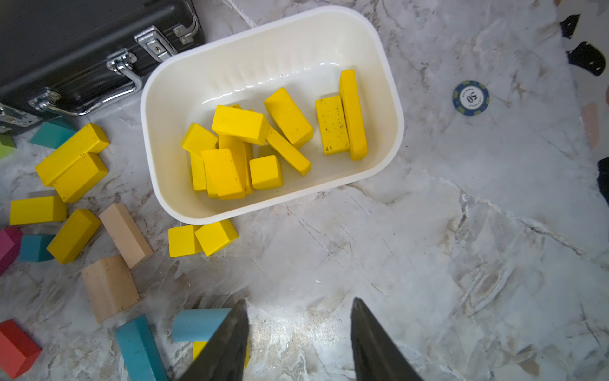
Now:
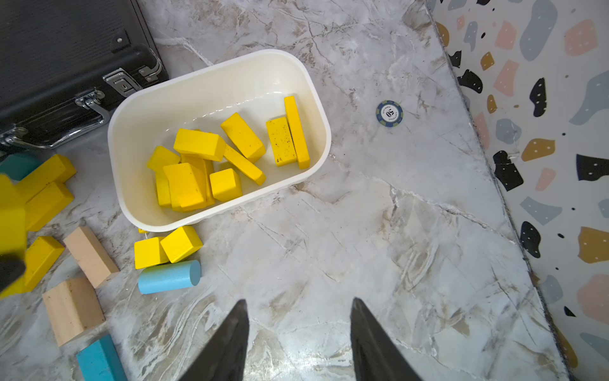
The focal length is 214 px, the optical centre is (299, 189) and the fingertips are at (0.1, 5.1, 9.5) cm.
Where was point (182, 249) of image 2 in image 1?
[218, 243]
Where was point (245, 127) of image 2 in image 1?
[291, 106]
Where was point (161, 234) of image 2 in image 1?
[196, 225]
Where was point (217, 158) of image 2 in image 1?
[258, 142]
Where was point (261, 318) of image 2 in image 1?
[296, 322]
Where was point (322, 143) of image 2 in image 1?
[389, 138]
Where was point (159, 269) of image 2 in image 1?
[193, 257]
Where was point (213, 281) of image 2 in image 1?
[248, 275]
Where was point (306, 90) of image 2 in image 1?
[373, 64]
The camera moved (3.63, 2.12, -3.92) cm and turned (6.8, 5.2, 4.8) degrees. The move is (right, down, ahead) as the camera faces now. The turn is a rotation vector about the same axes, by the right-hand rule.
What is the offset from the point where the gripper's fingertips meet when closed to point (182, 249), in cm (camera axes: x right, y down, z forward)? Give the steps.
Same point in image 1: (218, 243)
Lens distortion: small
Corrected for the turn = (218, 243) rotated by (-6.8, -5.2, -4.8) degrees = (197, 282)
Parallax in y = 282 - 249 = 33 px
Pixels from centre = 282 - 189 = 93 px
Depth = (focal length * move down - pixels from centre * move ahead) / parallax = (214 * 2.12 - 93 * (-3.92)) / 33 = (453.68 - (-364.56)) / 33 = 818.24 / 33 = 24.8 cm
Right of the camera: about -13.6 cm
Down from the camera: about 6.5 cm
Offset = (right, down, depth) - fingertips = (-13.6, 6.5, 24.8) - (0.1, 5.1, 9.5) = (-13.7, 1.4, 15.3) cm
Would the fingertips close on that exact spot? no
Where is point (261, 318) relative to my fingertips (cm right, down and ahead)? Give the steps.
Same point in image 1: (296, 322)
Lens distortion: small
Corrected for the turn = (296, 322) rotated by (-6.8, -5.2, -4.8) degrees = (289, 361)
Parallax in y = 361 - 318 = 43 px
Pixels from centre = 361 - 189 = 172 px
Depth = (focal length * move down - pixels from centre * move ahead) / parallax = (214 * 2.12 - 172 * (-3.92)) / 43 = (453.68 - (-674.24)) / 43 = 1127.92 / 43 = 26.2 cm
Right of the camera: about -4.8 cm
Down from the camera: about 14.8 cm
Offset = (right, down, depth) - fingertips = (-4.8, 14.8, 26.2) - (0.1, 5.1, 9.5) = (-4.9, 9.7, 16.7) cm
Would the fingertips close on that exact spot? no
